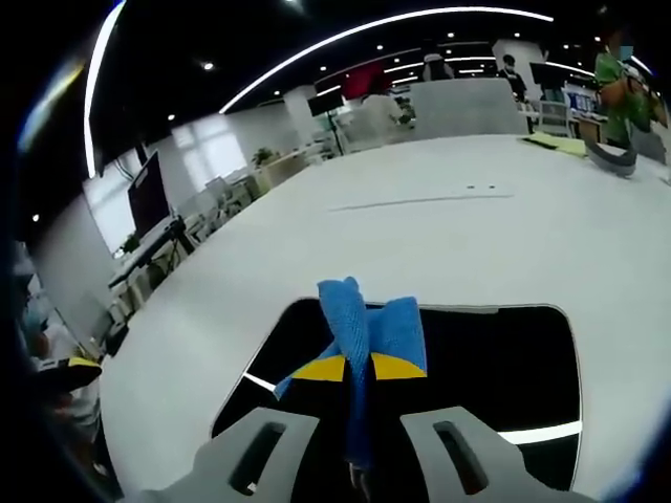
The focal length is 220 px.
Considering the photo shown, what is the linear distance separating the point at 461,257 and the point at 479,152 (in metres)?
0.429

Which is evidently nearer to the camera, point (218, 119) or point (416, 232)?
point (416, 232)

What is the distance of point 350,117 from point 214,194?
113.08 inches

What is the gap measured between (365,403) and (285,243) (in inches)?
11.02

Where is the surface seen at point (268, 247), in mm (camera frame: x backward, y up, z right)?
(-339, 15, -127)

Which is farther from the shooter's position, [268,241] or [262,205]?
[262,205]

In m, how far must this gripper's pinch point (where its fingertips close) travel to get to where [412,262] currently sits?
0.099

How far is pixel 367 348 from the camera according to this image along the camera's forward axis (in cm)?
10.3

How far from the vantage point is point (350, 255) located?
0.242 metres

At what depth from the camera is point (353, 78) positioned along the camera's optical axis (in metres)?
2.016

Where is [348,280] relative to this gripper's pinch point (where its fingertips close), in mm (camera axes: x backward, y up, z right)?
(-13, 40, -11)

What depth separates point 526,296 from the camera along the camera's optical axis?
12.1 centimetres

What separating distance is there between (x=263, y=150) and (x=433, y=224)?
396.7 cm

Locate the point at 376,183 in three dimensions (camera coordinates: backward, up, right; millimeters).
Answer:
(-424, 147, 59)

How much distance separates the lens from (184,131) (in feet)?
9.667

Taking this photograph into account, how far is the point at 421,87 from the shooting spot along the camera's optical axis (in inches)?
26.15

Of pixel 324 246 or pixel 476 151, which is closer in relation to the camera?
pixel 324 246

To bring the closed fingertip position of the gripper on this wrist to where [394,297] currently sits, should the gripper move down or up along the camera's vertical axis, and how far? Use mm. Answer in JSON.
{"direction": "up", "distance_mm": 23}

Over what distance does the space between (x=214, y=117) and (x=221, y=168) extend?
1.250 m

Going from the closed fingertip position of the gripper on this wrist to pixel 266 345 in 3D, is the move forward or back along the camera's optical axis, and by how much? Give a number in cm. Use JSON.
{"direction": "forward", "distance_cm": 3.8}

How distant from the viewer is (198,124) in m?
3.154

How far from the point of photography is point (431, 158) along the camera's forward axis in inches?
18.88

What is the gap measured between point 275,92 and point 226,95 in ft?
4.427

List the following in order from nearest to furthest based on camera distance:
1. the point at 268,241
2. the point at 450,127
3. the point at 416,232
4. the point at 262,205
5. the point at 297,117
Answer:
the point at 416,232 < the point at 268,241 < the point at 262,205 < the point at 450,127 < the point at 297,117

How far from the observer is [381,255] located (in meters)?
0.224

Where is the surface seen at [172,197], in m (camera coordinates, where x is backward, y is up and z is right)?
(-3.022, 1.107, -3.263)

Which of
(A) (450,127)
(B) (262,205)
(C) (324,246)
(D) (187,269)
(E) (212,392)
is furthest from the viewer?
(A) (450,127)
